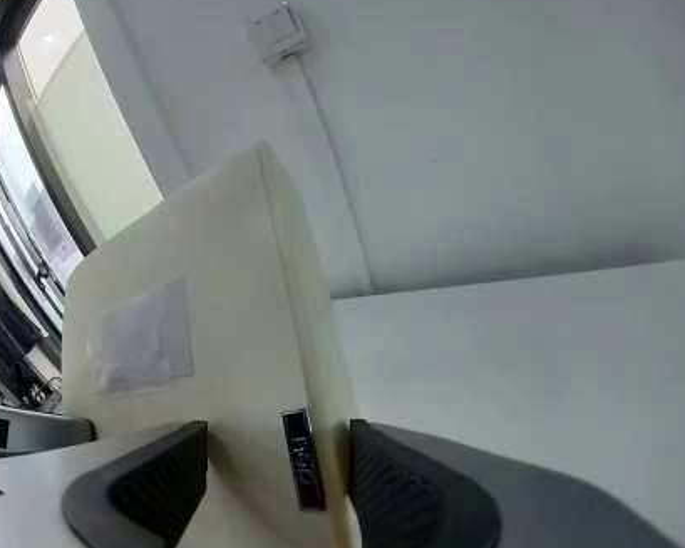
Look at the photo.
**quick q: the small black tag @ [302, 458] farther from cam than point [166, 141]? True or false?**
False

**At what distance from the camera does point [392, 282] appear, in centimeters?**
It's about 53.8 centimeters away.

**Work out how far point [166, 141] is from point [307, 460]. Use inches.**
Around 22.9 inches.

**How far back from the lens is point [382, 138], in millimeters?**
The camera is 412 millimeters from point [382, 138].

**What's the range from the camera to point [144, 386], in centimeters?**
Roughly 9.5 centimeters from the viewpoint.

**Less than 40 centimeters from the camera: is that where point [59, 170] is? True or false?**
False

